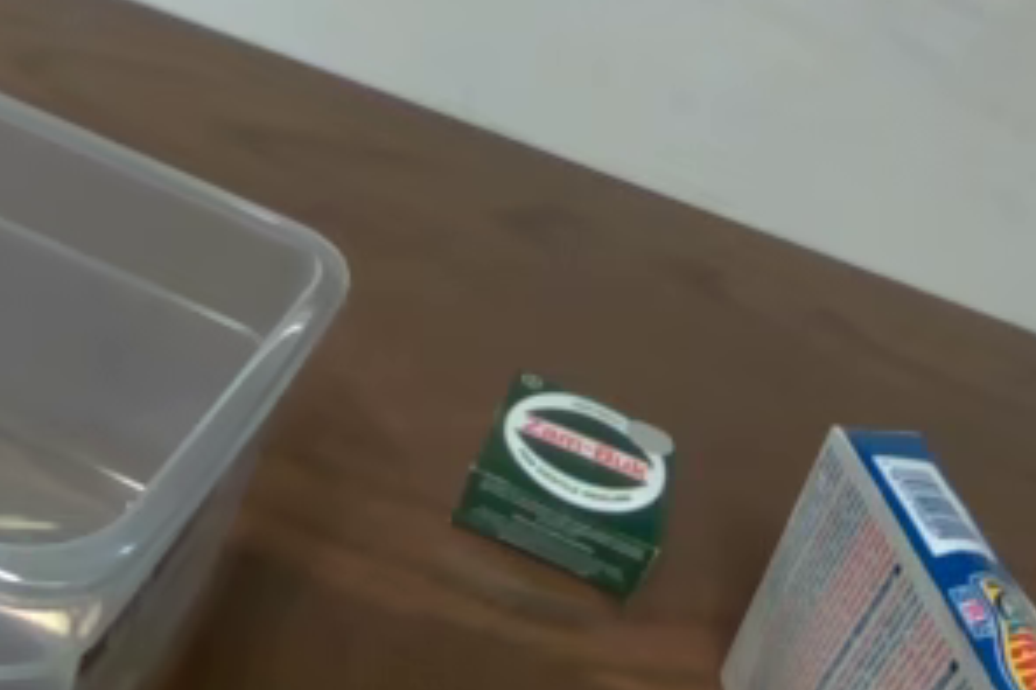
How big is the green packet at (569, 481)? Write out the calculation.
True size ≈ 6.0 cm
Edge pixels: (486, 445), (662, 523)
Apparent size = √((662 − 486)² + (523 − 445)²) = 193 px
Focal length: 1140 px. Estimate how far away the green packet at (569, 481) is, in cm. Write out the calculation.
Depth = focal length × true size ÷ apparent size = 1140 × 6.0 ÷ 193 = 35.4 cm
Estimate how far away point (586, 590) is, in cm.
35.0
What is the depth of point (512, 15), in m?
0.575
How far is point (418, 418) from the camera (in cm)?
39.0
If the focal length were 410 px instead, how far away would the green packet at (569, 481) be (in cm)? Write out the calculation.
Depth = focal length × true size ÷ apparent size = 410 × 6.0 ÷ 193 = 12.7 cm
